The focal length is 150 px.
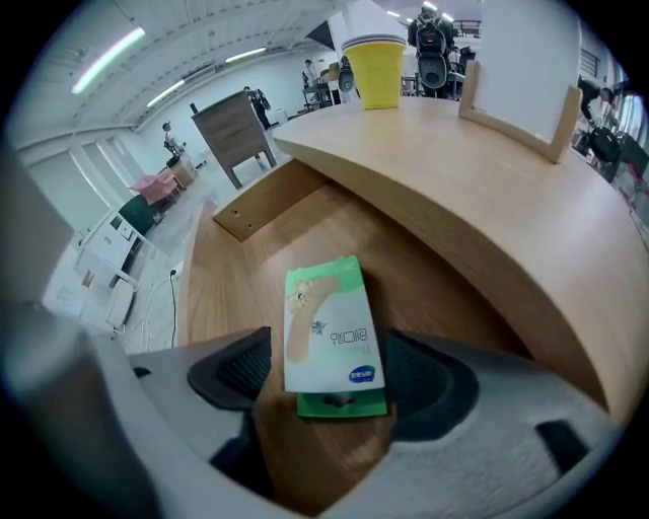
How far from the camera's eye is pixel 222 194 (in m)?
1.352

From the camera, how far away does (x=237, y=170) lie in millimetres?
1690

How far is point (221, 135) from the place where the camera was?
0.899 metres

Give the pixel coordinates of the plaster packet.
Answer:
(330, 341)

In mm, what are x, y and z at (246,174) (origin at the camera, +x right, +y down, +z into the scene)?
(-883, -881, 1463)

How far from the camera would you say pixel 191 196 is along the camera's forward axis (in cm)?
183.4

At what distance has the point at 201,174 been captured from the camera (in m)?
2.728

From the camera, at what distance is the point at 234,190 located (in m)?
1.306

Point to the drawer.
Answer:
(234, 295)

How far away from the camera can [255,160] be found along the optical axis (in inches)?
68.61

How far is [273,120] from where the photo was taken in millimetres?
4291
